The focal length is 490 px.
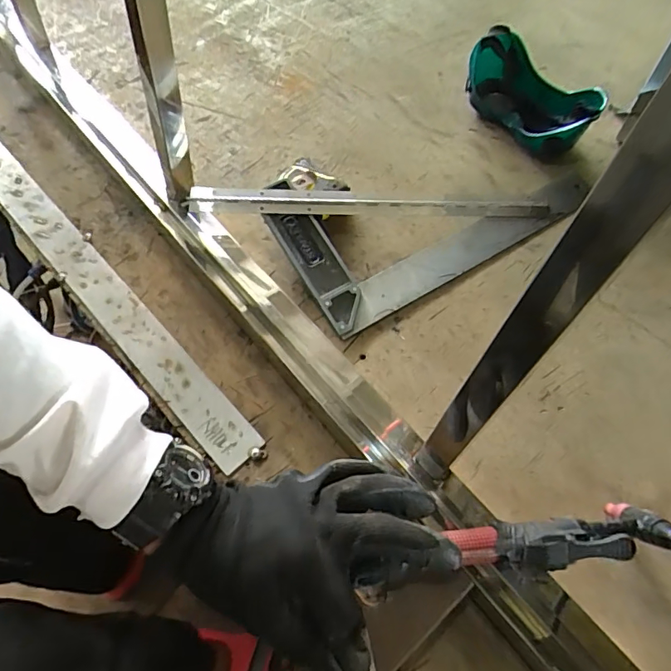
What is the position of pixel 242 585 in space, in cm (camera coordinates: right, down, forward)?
(-5.6, 15.0, 29.5)

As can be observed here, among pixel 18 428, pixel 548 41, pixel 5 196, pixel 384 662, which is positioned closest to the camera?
pixel 18 428

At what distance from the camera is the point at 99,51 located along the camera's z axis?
715 millimetres

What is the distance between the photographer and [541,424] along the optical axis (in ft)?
1.488

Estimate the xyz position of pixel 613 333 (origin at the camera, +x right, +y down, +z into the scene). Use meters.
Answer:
(0.283, -0.002, 0.500)

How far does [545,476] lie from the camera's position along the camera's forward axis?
426 mm

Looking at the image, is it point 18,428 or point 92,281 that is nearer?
point 18,428

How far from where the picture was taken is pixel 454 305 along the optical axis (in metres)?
0.514

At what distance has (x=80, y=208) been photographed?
1.937 ft

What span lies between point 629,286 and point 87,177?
2.134 ft

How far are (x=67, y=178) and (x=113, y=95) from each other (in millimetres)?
154

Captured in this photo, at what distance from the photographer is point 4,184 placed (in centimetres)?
60.7

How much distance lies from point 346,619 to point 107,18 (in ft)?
2.903

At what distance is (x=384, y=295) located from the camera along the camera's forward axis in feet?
1.678

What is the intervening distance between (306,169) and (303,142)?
0.094 m

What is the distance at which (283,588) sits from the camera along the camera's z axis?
0.295 m

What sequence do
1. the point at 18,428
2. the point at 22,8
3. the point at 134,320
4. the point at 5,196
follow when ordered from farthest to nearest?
the point at 22,8
the point at 5,196
the point at 134,320
the point at 18,428

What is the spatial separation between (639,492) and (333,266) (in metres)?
0.348

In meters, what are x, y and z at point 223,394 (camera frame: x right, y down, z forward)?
(-0.108, 0.058, 0.475)

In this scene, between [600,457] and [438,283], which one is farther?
[438,283]

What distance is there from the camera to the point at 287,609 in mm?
297

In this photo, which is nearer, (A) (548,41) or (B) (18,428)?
(B) (18,428)

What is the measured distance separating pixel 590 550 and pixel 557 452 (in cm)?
12.5
